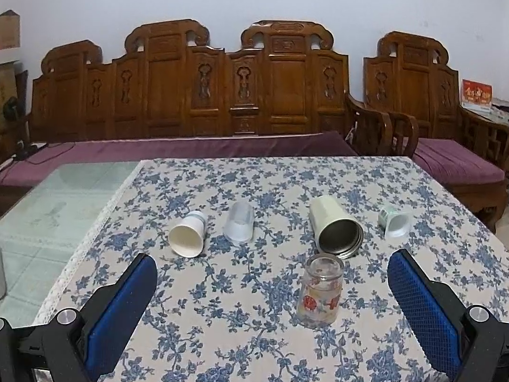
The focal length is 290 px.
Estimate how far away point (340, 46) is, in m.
1.572
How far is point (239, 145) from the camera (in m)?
1.438
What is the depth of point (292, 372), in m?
0.320
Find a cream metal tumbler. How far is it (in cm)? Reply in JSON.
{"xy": [334, 226], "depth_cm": 54.5}
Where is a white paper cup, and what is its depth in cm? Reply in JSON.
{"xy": [187, 234], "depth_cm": 51.9}
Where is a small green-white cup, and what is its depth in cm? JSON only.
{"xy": [395, 221], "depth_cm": 58.1}
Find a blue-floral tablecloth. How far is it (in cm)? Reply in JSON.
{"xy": [226, 348], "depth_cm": 35.3}
